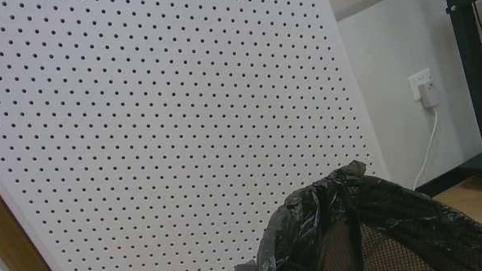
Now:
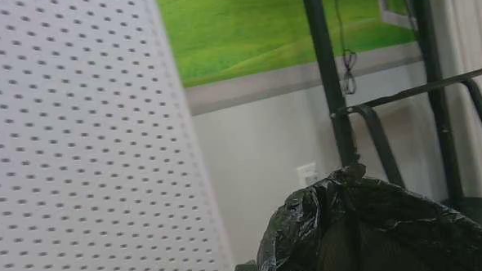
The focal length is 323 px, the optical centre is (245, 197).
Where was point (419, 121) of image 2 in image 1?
out of view
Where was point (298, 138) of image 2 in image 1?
[409, 43]
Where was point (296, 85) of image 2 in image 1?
out of view
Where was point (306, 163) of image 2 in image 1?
[419, 70]
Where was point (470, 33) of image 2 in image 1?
out of view
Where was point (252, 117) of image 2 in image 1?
[360, 28]
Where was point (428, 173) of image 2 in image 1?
out of view
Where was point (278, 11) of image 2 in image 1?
out of view
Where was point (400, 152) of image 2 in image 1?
out of view
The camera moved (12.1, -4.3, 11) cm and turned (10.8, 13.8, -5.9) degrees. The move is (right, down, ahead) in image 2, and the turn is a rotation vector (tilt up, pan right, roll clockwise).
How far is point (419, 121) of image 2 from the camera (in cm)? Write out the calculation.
In image 1: out of view, so can't triangulate
Depth by eye ≈ 135.0 cm
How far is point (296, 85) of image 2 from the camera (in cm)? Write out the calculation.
In image 1: out of view, so can't triangulate
Depth by eye ≈ 110.0 cm
